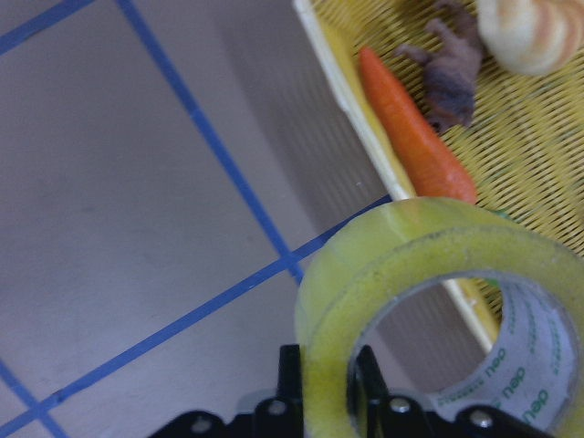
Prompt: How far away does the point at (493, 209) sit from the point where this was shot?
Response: about 363 mm

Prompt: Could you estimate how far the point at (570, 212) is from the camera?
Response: about 373 mm

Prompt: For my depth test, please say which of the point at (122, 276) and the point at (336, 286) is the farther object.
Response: the point at (122, 276)

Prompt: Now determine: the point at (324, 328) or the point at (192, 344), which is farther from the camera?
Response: the point at (192, 344)

